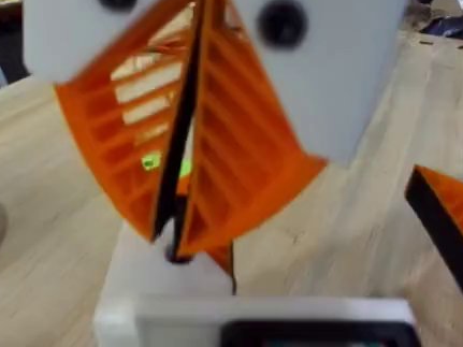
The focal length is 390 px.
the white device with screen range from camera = 10.3 centimetres.
